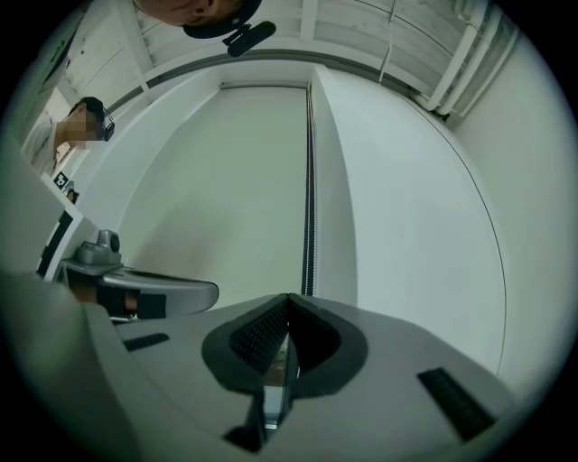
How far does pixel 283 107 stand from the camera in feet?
2.048

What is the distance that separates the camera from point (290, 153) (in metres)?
0.481

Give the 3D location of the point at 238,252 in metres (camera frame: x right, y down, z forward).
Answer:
(-0.135, 0.060, 0.344)

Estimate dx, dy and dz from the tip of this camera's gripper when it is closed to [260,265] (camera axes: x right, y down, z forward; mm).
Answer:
(-69, 40, 232)

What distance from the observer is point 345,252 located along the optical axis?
190 millimetres

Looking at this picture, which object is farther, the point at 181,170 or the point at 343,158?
the point at 181,170

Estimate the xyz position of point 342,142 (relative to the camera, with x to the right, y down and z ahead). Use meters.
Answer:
(0.103, -0.171, 0.231)

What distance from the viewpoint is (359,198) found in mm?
185

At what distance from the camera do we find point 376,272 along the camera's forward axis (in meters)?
0.148

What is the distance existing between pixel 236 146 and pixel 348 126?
1.387 ft

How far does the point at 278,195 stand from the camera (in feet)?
1.350

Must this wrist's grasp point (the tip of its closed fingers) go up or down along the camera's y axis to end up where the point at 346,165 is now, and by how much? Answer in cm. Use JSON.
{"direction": "up", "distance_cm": 16.0}

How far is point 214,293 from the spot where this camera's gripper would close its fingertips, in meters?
0.066

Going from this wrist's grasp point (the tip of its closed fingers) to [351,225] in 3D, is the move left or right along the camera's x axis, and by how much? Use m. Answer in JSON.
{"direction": "right", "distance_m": 0.091}

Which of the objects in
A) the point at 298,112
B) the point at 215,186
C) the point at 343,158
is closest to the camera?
the point at 343,158

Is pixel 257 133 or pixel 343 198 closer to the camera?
pixel 343 198

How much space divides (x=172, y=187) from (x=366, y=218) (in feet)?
1.927

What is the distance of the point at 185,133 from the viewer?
50.5 centimetres

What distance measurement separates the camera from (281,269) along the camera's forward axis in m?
0.341

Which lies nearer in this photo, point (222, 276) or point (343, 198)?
point (343, 198)

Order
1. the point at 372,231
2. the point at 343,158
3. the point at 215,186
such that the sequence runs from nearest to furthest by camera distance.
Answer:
1. the point at 372,231
2. the point at 343,158
3. the point at 215,186

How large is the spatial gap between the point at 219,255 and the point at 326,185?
0.330 meters

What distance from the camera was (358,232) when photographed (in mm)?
165

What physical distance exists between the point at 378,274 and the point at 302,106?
3.095ft

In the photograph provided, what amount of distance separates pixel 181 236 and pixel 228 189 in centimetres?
20.5

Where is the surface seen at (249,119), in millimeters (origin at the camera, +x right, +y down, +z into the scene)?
(-202, -550, 558)

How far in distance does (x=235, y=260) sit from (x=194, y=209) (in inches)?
8.30
